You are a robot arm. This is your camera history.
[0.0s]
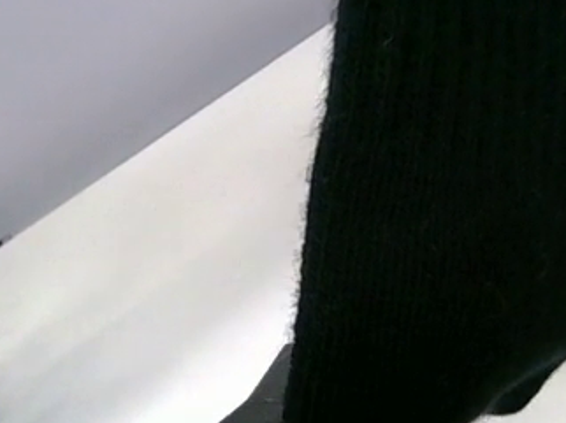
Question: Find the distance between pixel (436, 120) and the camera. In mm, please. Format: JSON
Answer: {"answer_mm": 62}

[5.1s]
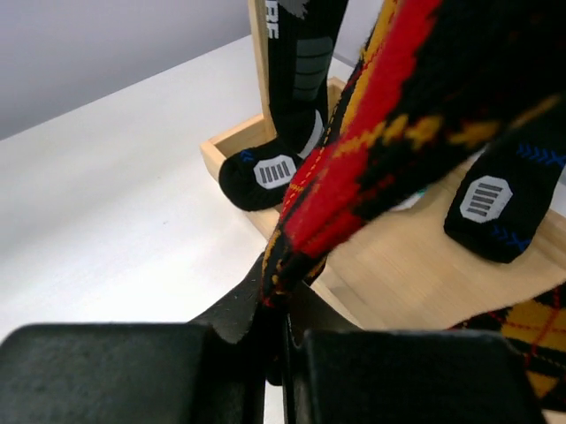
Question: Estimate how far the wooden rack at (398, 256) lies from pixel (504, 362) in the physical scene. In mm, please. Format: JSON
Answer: {"answer_mm": 367}

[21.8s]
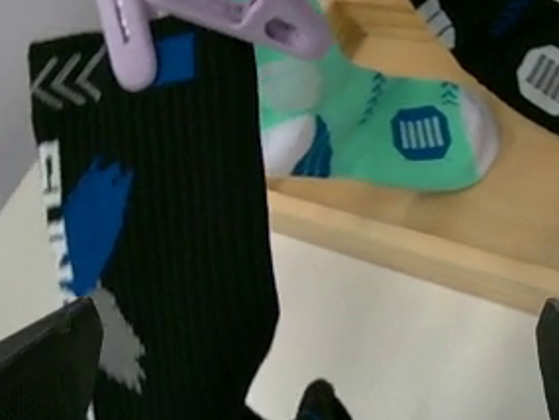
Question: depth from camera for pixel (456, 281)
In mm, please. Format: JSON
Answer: {"answer_mm": 546}

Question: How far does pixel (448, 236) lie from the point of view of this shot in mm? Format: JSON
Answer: {"answer_mm": 584}

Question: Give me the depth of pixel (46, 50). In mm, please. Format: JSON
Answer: {"answer_mm": 263}

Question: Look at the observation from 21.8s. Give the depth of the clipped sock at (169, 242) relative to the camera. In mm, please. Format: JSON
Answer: {"answer_mm": 249}

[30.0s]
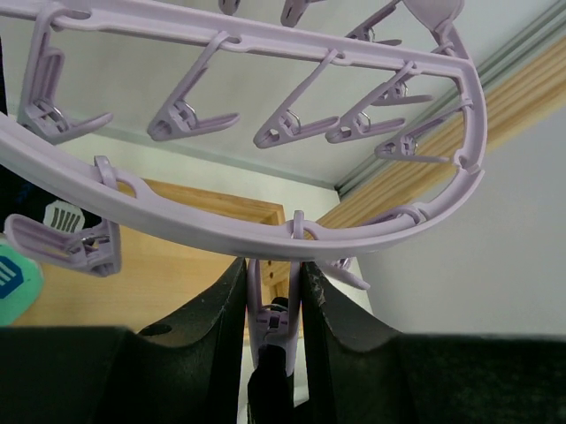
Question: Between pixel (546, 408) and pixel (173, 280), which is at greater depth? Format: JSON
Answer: {"answer": "pixel (173, 280)"}

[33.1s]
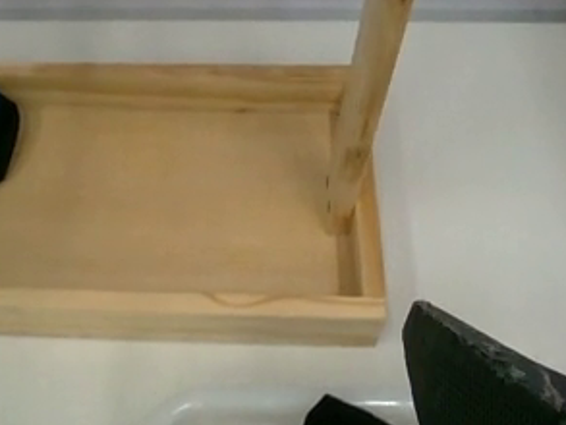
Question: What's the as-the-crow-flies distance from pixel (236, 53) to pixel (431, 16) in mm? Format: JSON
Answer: {"answer_mm": 202}

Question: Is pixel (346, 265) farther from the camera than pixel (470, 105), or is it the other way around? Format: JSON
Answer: {"answer": "pixel (470, 105)"}

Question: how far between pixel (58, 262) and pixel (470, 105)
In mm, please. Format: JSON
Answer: {"answer_mm": 393}

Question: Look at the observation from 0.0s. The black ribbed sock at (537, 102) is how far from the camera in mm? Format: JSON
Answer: {"answer_mm": 65}

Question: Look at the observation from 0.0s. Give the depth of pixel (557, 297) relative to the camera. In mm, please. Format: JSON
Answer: {"answer_mm": 76}

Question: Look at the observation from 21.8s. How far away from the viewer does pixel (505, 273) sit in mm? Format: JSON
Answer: {"answer_mm": 495}

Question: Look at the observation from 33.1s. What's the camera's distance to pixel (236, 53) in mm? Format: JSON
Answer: {"answer_mm": 734}

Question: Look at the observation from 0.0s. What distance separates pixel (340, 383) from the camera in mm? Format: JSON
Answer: {"answer_mm": 68}

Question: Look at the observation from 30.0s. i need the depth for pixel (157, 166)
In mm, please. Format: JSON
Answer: {"answer_mm": 599}

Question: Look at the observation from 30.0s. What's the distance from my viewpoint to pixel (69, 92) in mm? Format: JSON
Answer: {"answer_mm": 516}

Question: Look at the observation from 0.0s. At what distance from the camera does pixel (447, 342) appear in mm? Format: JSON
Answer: {"answer_mm": 72}

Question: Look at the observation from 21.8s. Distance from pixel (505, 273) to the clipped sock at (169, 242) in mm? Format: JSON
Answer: {"answer_mm": 307}

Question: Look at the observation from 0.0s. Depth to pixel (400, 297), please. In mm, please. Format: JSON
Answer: {"answer_mm": 67}

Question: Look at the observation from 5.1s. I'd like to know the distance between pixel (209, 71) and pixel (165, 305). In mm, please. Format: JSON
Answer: {"answer_mm": 473}

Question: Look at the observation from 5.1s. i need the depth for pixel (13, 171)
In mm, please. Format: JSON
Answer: {"answer_mm": 531}

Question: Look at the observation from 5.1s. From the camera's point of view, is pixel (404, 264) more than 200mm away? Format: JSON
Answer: {"answer": true}

